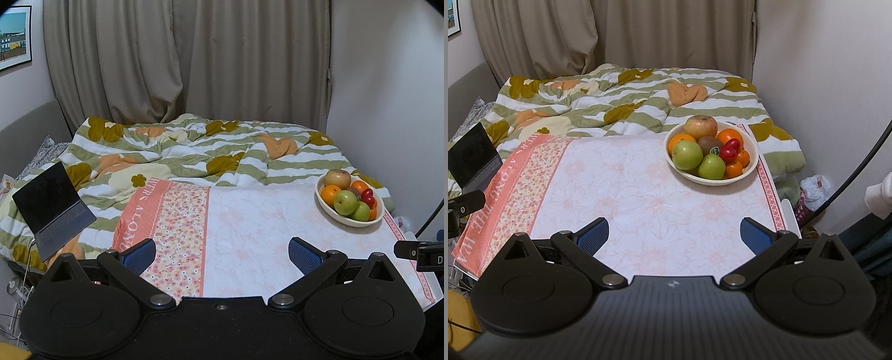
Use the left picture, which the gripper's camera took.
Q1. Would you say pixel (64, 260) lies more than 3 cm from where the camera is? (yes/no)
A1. Yes

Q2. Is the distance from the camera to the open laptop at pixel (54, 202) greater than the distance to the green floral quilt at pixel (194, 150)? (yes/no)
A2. No

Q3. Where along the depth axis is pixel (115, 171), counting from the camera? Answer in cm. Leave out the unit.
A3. 85.7

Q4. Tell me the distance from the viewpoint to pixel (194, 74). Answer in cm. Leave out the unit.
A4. 127.1

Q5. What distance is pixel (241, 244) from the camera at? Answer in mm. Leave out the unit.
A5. 390

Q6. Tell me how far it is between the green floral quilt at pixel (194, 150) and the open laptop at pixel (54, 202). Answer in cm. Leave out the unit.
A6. 72.2

